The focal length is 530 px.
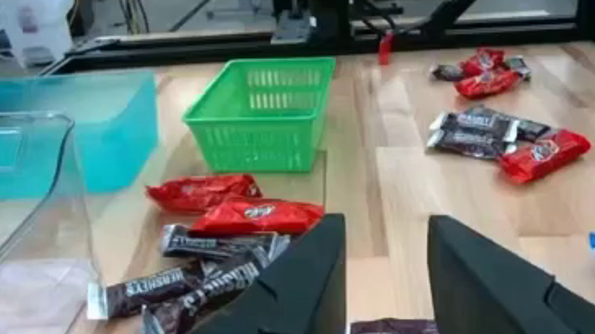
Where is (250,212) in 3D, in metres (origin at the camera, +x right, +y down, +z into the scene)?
(-0.032, 0.032, 0.376)

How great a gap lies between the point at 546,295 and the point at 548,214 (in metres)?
0.330

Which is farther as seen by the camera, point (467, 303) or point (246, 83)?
point (246, 83)

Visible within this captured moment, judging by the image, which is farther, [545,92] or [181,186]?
[545,92]

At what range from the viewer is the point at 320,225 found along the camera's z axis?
3.94 inches

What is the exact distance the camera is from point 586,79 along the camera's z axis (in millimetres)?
569

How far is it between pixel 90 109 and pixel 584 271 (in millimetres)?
460

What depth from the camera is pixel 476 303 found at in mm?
77

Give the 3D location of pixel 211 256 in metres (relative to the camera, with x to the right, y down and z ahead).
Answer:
(-0.055, 0.058, 0.353)

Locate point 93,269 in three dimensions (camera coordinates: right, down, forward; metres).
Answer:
(-0.134, 0.068, 0.363)

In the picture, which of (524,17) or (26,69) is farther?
(26,69)

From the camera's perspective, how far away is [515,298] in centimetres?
6.9

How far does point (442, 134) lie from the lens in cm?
46.9

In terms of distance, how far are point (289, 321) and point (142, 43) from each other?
0.789 metres

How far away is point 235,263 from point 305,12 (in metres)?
0.578

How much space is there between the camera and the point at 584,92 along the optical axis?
0.538 metres

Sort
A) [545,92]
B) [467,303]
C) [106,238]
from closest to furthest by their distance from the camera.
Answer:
[467,303], [106,238], [545,92]

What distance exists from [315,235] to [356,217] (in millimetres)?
296

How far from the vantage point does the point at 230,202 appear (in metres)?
0.386

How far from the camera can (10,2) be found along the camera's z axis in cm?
355.6

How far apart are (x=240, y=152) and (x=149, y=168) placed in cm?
9.7

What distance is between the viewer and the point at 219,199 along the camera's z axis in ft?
1.334

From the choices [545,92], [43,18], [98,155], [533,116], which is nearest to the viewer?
[98,155]
